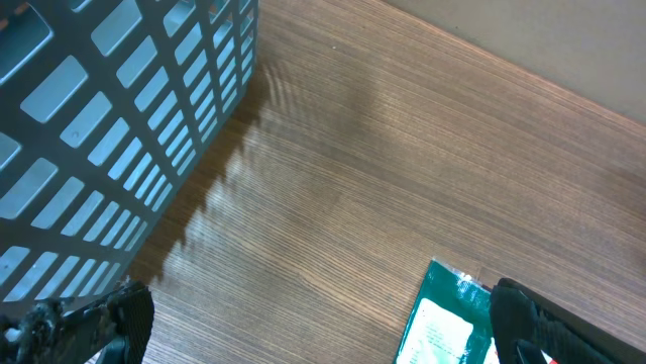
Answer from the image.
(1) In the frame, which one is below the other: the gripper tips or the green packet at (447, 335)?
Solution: The green packet at (447, 335).
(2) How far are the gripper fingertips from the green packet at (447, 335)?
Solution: 25.9 cm.
